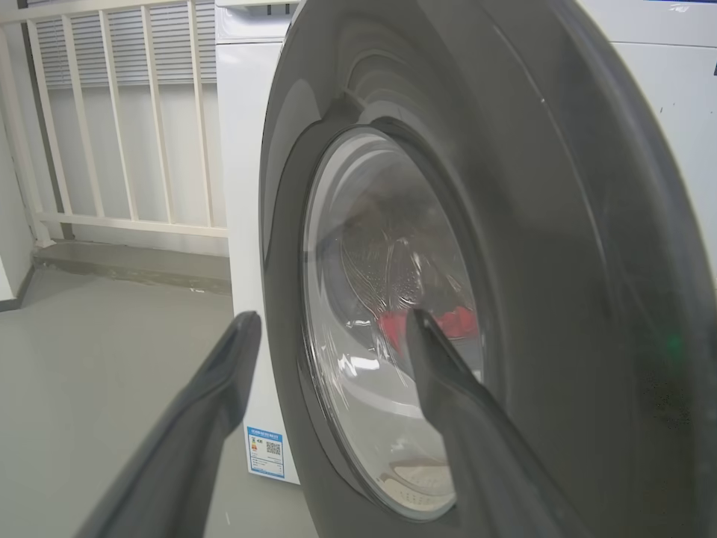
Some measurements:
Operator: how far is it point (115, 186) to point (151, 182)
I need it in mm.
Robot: 163 millimetres
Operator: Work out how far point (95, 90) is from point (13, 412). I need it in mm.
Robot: 1016 millimetres
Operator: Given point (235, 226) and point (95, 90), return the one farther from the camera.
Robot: point (95, 90)
